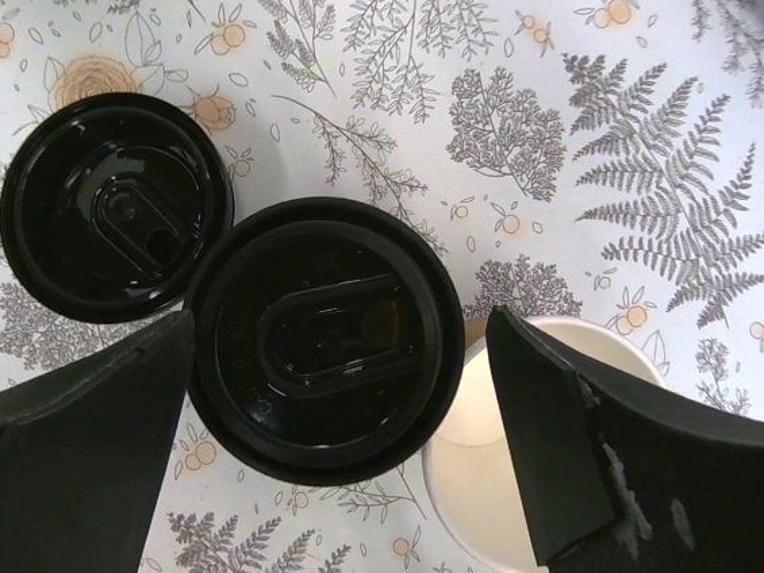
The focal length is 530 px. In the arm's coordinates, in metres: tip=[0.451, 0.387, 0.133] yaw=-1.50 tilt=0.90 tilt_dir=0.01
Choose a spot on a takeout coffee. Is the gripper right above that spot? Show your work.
Takeout coffee: pixel (325, 337)
Where the gripper would land: (337, 318)
Gap right in the image ≈ -0.003 m
Gap up in the image ≈ -0.006 m
Image right, in the arm's axes = (cos(yaw), sin(yaw)) = (cos(-1.50), sin(-1.50)) = (0.071, -0.997)
Image up, in the arm's axes = (-sin(yaw), cos(yaw)) = (0.997, 0.071)
Move = gap right × image right + gap up × image up = -0.003 × (0.071, -0.997) + (-0.006) × (0.997, 0.071) = (-0.006, 0.003) m
Target = tip + move = (0.451, 0.387) + (-0.006, 0.003) = (0.445, 0.390) m
Distance to move = √((-0.006)² + 0.003²) = 0.007 m
Lined up (within 0.02 m)? 0.007 < 0.02, so yes
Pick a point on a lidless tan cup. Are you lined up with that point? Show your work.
Lidless tan cup: pixel (478, 476)
Where the gripper would land: (337, 318)
Gap right in the image ≈ 0.059 m
Gap up in the image ≈ -0.069 m
Image right, in the arm's axes = (cos(yaw), sin(yaw)) = (cos(-1.50), sin(-1.50)) = (0.071, -0.997)
Image up, in the arm's axes = (-sin(yaw), cos(yaw)) = (0.997, 0.071)
Move = gap right × image right + gap up × image up = 0.059 × (0.071, -0.997) + (-0.069) × (0.997, 0.071) = (-0.065, -0.064) m
Target = tip + move = (0.451, 0.387) + (-0.065, -0.064) = (0.386, 0.323) m
Distance to move = √((-0.065)² + (-0.064)²) = 0.091 m
Lined up (within 0.02 m)? 0.091 ≥ 0.02, so no
